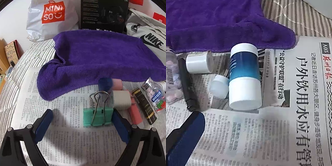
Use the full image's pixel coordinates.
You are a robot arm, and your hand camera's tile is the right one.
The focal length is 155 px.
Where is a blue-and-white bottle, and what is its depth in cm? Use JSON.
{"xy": [245, 74], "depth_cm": 16.6}
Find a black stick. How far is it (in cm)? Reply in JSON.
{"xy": [188, 85], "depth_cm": 17.3}
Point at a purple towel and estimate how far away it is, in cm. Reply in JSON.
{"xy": [201, 13], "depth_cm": 26.9}
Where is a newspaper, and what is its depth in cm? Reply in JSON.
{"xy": [292, 149], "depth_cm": 14.7}
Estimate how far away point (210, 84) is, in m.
0.178
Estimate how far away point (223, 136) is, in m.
0.159
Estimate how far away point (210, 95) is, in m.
0.187
